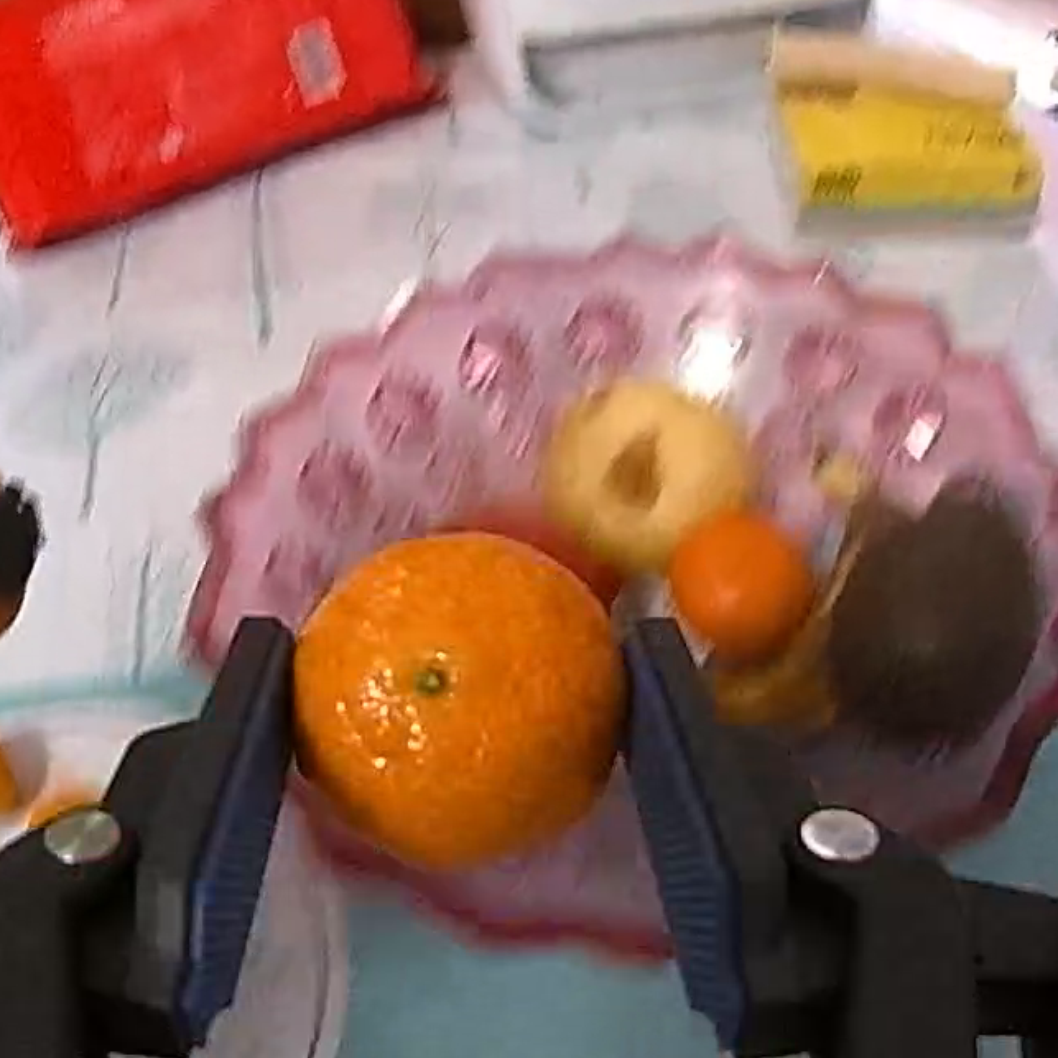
Prompt: Considering only width, is the round orange at pixel x=456, y=670 narrow enough to pass between fingers opened to 3 in? Return a boolean.
Response: true

Prompt: Is the round orange at pixel x=456, y=670 supposed to come closer to the camera or go farther from the camera to get to the pink dish at pixel x=412, y=425?
Response: farther

Prompt: Down or up in the picture: which way must the round orange at pixel x=456, y=670 go to end up at the pink dish at pixel x=412, y=425?
Response: up

